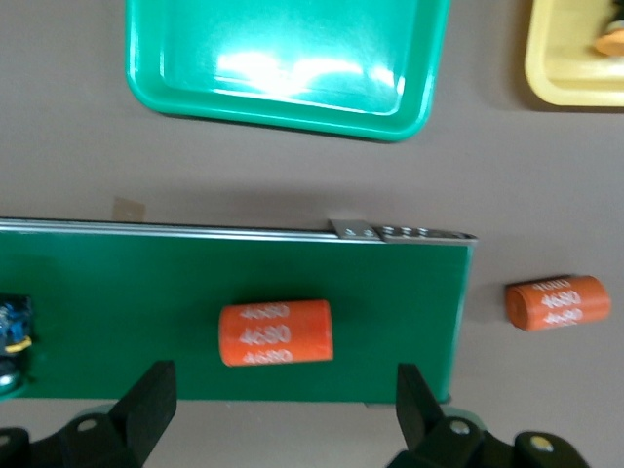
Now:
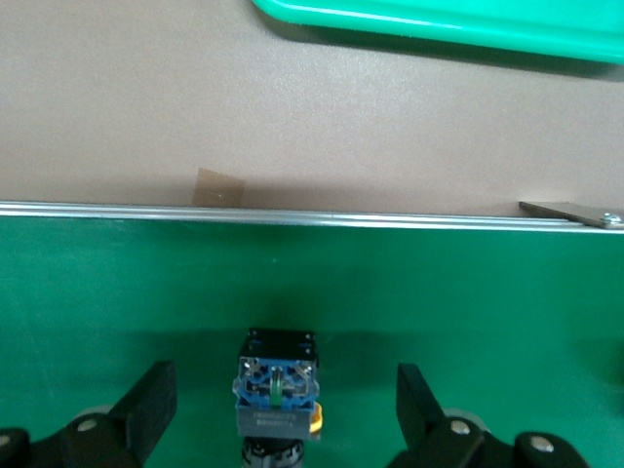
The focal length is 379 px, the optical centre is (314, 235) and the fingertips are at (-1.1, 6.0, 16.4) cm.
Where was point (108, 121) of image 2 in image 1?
[53, 165]
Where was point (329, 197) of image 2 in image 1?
[203, 215]
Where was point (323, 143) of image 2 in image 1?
[199, 182]
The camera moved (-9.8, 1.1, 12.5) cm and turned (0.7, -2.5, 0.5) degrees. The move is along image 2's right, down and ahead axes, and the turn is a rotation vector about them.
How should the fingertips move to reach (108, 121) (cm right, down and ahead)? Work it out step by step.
Match in image 1: (53, 165)
Lens distortion: small
Corrected for the turn = (53, 165) rotated by (-0.7, 2.5, -0.5) degrees = (77, 174)
Parallax in y = 174 - 121 = 53 px
Pixels from centre = 174 - 235 = -61 px
Depth = (focal length * move down - pixels from centre * move ahead) / parallax = (379 * 1.1 - (-61) * 12.5) / 53 = (416.9 - (-762.5)) / 53 = 1179.4 / 53 = 22.3 cm
Right of the camera: about -12.3 cm
Down from the camera: about -6.8 cm
Offset = (right, down, depth) - fingertips = (-12.3, -6.8, 22.3) - (-1.1, 6.0, 16.4) = (-11.2, -12.8, 5.9) cm
Between the fingers? no
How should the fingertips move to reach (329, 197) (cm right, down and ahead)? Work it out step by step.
Match in image 1: (203, 215)
Lens distortion: small
Corrected for the turn = (203, 215) rotated by (-0.7, 2.5, -0.5) degrees = (221, 221)
Parallax in x = 221 - 329 = -108 px
Pixels from centre = 221 - 314 = -93 px
Depth = (focal length * move right - pixels from centre * move ahead) / parallax = (379 * (-9.8) - (-93) * 12.5) / (-108) = (-3714.2 - (-1162.5)) / (-108) = -2551.7 / (-108) = 23.6 cm
Right of the camera = (x - centre x) * depth / focal length = (329 - 314) * 23.6 / 379 = 0.9 cm
Down from the camera = (y - centre y) * depth / focal length = (197 - 235) * 23.6 / 379 = -2.4 cm
Offset = (right, down, depth) - fingertips = (0.9, -2.4, 23.6) - (-1.1, 6.0, 16.4) = (2.0, -8.4, 7.2) cm
Between the fingers? no
